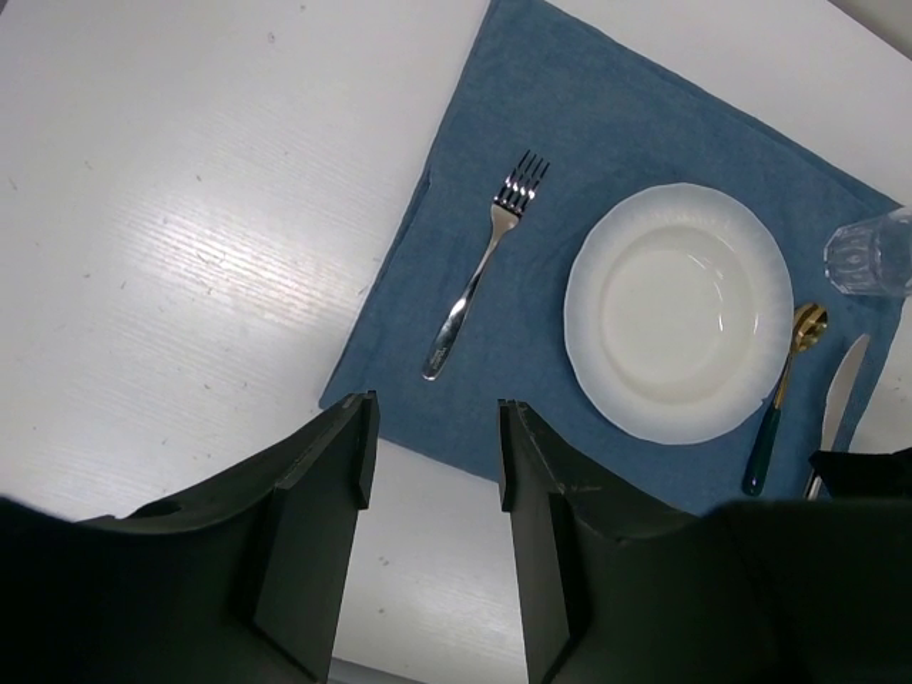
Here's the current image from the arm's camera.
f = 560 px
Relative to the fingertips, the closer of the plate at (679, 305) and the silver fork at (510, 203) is the silver fork.
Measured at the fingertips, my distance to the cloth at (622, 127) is 39.4 cm.
